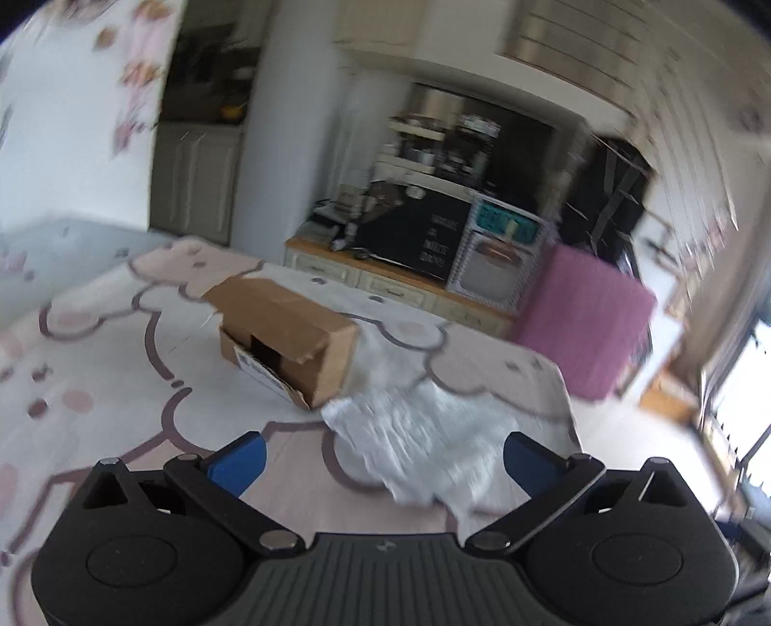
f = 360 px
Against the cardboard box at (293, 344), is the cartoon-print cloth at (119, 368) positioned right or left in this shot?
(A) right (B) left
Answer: (B)
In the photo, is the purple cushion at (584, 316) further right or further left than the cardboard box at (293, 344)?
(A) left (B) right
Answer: (B)
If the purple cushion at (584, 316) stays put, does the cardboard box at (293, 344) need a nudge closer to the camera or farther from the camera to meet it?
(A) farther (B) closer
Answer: (A)
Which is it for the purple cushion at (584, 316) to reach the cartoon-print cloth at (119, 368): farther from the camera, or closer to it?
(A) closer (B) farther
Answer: (A)
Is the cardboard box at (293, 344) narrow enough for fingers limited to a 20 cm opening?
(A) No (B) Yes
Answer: (B)
